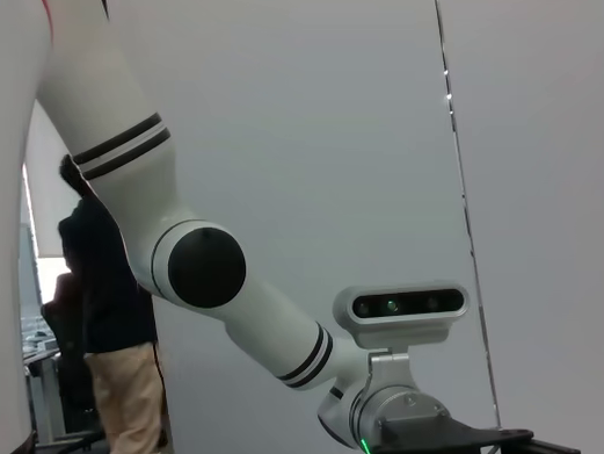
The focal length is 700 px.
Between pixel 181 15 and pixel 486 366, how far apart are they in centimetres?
56.1

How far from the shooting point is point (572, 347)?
823 mm

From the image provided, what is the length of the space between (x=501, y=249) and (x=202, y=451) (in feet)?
1.452

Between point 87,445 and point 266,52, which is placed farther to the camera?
point 87,445

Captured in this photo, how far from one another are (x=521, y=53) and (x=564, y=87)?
0.207ft

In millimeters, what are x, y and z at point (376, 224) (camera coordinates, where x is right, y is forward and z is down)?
(90, 849, -3)

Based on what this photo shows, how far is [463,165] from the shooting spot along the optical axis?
0.838 meters

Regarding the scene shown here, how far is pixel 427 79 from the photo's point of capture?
0.840 m

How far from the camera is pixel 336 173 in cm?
85.4

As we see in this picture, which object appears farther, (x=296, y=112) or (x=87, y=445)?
(x=87, y=445)

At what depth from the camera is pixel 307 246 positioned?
0.859 meters

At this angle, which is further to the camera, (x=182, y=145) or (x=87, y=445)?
(x=87, y=445)

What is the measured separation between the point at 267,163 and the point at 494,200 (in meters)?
0.277

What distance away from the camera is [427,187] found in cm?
84.2

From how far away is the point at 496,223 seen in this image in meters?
0.833

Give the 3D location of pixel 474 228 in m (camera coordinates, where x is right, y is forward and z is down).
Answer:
(0.206, 0.837, 0.001)

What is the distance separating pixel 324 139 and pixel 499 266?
0.849 feet

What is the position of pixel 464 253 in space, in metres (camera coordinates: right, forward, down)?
(0.194, 0.837, 0.032)

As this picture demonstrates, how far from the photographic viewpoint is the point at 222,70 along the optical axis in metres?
0.868

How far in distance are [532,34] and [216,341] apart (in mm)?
526

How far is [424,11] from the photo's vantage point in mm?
840
